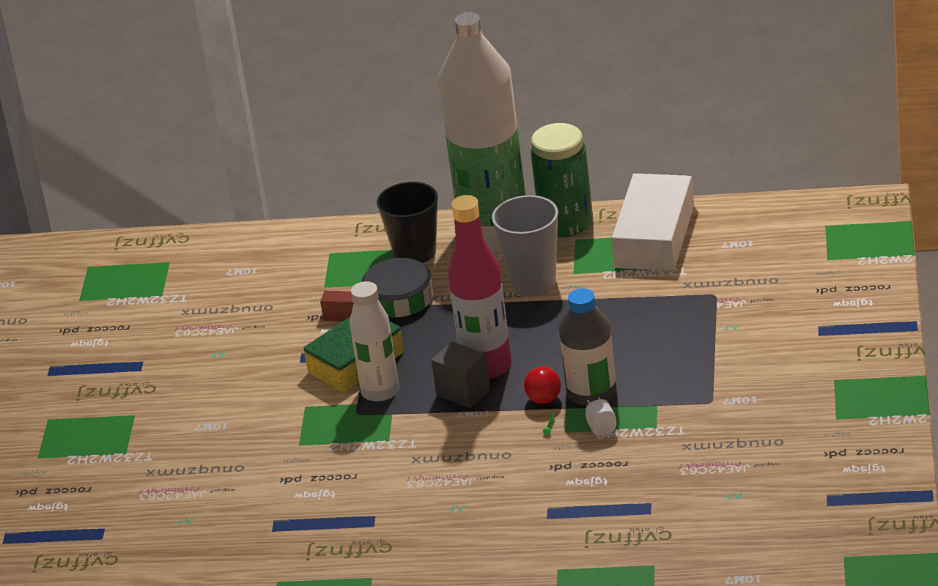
**Question:** Does the can at pixel (401,286) fall at a range of less than 2 metres from the camera? (Y/N)
**Answer:** N.

**Question:** what's the real distance the jar at pixel (563,175) to the can at pixel (401,286)
(Unit: meters) Leave out the unit.
**Answer:** 0.24

**Question:** In this image, is the jar at pixel (563,175) over 2 metres away from the camera? (Y/N)
**Answer:** Y.

**Question:** Guess how far the block at pixel (461,374) is from the lens. (Unit: meters) Leave out the unit.
**Answer:** 3.64

**Question:** Please compute the straight-line distance between the block at pixel (461,374) and the spot at pixel (496,309). (Unit: meters) Leave out the unit.
**Answer:** 0.09

**Question:** How much is the distance from the spot at pixel (523,206) to the spot at pixel (714,286), in meters? Leave out the unit.
**Answer:** 0.25

**Question:** From the spot at pixel (515,289), how far is the spot at pixel (476,312), in meters? Leave out the unit.
**Answer:** 0.19

**Question:** Estimate the true distance between the spot at pixel (494,529) and the spot at pixel (576,340). (Unit: meters) Leave out the unit.
**Answer:** 0.25

